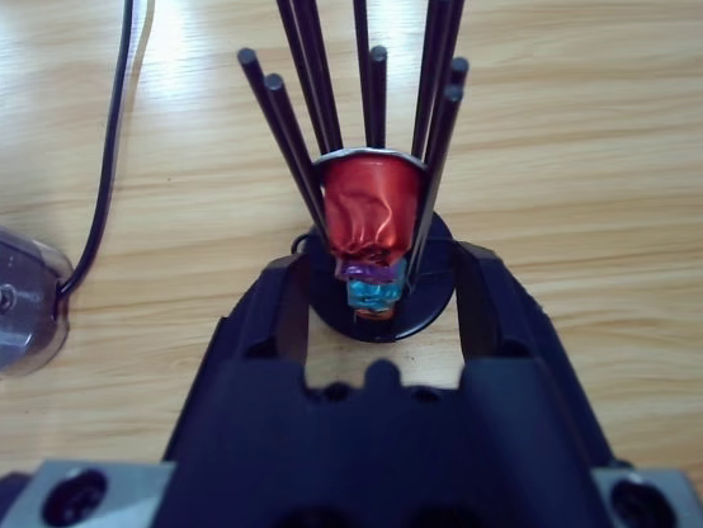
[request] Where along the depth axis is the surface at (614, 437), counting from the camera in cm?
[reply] Around 22.6 centimeters.
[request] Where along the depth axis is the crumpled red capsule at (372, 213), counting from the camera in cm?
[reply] Around 9.2 centimeters.
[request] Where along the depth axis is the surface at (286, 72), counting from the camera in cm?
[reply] Around 32.1 centimeters.
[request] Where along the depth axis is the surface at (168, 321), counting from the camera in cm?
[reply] Around 27.0 centimeters.
